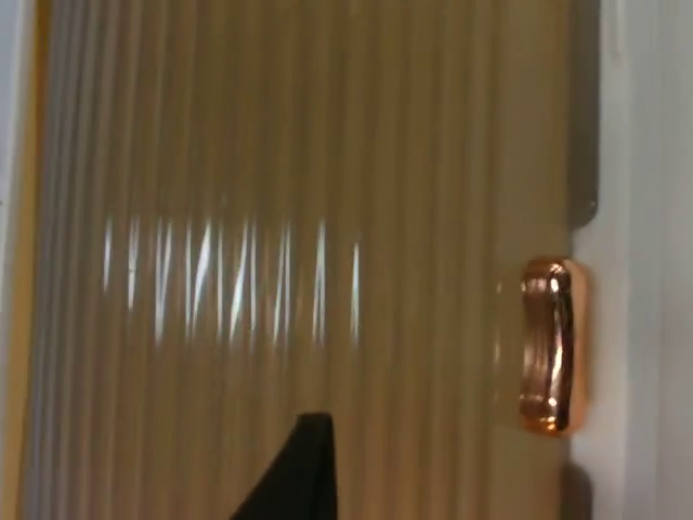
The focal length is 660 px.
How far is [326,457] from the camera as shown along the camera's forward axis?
107mm

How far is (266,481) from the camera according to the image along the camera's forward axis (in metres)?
0.099
